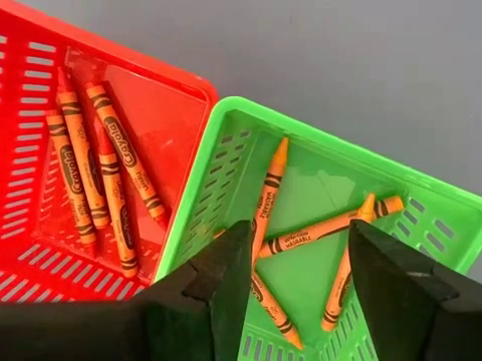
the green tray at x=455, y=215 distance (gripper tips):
2.7 inches
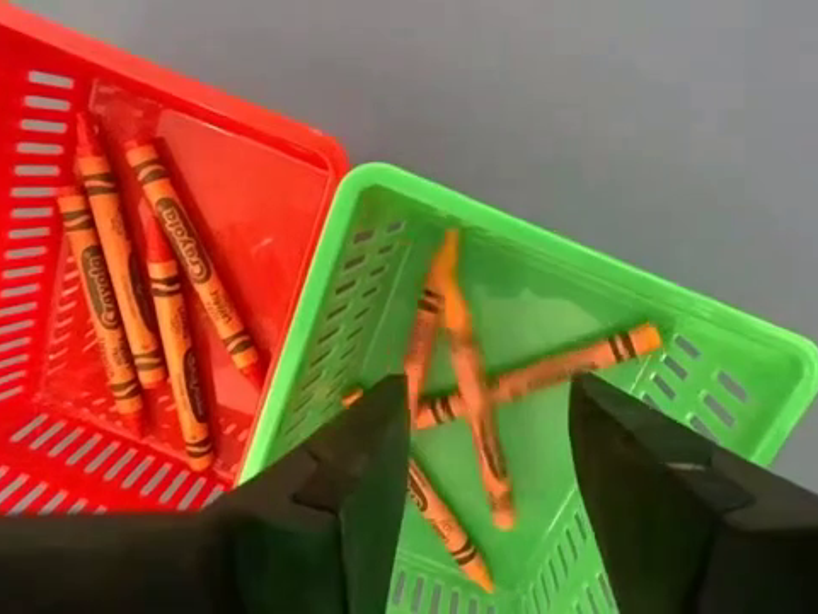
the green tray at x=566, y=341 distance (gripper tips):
2.9 inches
